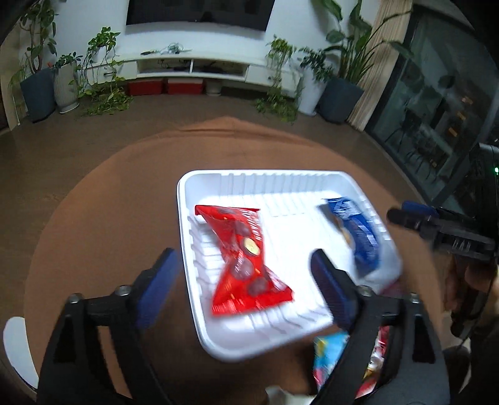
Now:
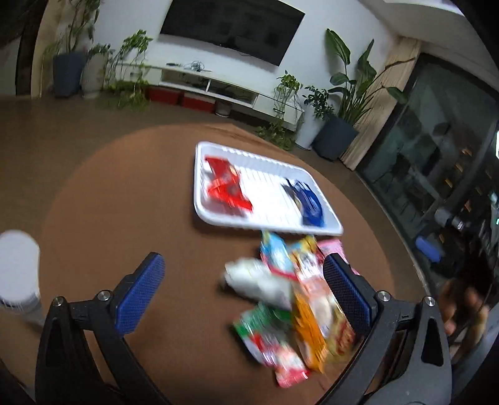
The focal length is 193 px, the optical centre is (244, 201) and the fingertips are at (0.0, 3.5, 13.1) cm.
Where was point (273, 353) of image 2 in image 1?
out of view
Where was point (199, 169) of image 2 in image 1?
[188, 245]
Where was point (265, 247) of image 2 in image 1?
[319, 360]
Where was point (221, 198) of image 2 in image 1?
[240, 310]
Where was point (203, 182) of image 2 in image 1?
[202, 266]
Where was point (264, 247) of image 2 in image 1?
[318, 360]
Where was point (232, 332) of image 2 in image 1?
out of view
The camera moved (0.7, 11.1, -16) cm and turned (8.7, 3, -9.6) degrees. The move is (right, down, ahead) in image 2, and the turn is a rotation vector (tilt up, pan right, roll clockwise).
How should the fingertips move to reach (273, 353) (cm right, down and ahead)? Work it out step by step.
Match in image 1: out of view, so can't triangulate
Depth by eye ≈ 16.5 cm
Right of the camera ≈ 3.3 cm
Down from the camera ≈ 17.2 cm
From the fingertips = (right, down, depth) - fingertips = (3.3, 17.2, 16.5) - (0.0, 3.5, 13.1) = (3.3, 13.7, 3.4) cm
If I closed now, would that point be between the fingertips? no
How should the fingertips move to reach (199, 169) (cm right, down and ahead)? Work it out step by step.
Match in image 1: (188, 245)
Lens distortion: small
Corrected for the turn = (188, 245) rotated by (-8.7, -3, 9.6) degrees = (165, 266)
Shift in y = 266 - 169 = 97 px
Pixels from centre = 266 - 201 = 65 px
Depth = (focal length × move down - pixels from centre × move ahead) / shift = (193 × 11.1 - 65 × (-16)) / 97 = (2142.3 - (-1040)) / 97 = 3182.3 / 97 = 32.8 cm
Right of the camera ≈ -8.0 cm
Down from the camera ≈ -5.6 cm
From the fingertips = (right, down, depth) - fingertips = (-8.0, -5.6, 32.8) - (0.0, 3.5, 13.1) = (-8.0, -9.1, 19.7) cm
If I closed now, would that point be between the fingertips? no
